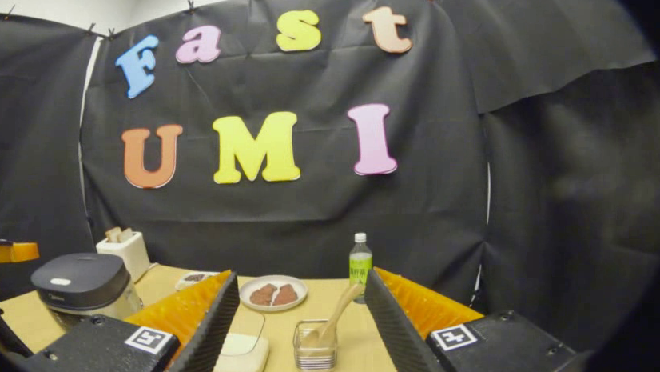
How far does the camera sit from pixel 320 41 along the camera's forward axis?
37.70 inches

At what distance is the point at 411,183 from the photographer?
999 millimetres

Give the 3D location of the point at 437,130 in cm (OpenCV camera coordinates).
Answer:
(44.2, -24.8, 96.1)

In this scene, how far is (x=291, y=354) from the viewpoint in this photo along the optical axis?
0.437 meters

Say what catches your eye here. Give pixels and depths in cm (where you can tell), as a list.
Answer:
- holder (315, 351): 38.4 cm
- cooker (79, 278)

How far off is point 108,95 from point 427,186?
1571 mm

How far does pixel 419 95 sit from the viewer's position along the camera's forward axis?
95.4 centimetres

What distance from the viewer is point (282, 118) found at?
1.002 m

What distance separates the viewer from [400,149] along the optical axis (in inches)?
39.08

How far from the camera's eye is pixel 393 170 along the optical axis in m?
0.997

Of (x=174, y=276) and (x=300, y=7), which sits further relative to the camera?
(x=300, y=7)

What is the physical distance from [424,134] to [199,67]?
102.3cm

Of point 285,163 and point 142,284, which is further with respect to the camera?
point 285,163

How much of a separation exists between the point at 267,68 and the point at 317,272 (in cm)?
100.1

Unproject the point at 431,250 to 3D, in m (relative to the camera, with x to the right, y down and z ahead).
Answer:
(0.430, 0.302, 0.989)

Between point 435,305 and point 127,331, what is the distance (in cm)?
12.9

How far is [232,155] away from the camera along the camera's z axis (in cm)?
99.8

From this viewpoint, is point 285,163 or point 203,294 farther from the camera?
point 285,163
